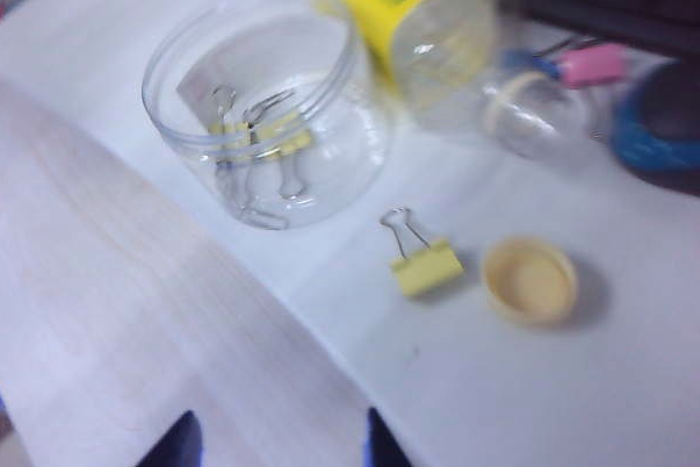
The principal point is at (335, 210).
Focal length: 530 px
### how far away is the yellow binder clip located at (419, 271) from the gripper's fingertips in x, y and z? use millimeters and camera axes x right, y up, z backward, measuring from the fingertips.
(42, 13, -114)

